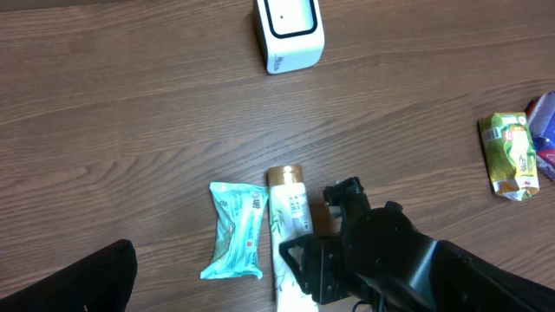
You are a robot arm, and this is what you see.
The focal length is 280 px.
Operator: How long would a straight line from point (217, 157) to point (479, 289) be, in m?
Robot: 0.377 m or so.
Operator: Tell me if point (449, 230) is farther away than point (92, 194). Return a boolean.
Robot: true
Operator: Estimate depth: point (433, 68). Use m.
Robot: Roughly 0.505 m.
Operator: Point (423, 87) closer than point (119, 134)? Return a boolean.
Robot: false
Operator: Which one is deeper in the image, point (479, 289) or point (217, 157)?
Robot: The farther one is point (217, 157).
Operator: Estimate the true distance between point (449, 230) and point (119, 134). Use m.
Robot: That's roughly 0.527 m.
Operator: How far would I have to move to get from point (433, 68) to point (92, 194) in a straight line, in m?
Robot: About 0.587 m, straight-line.
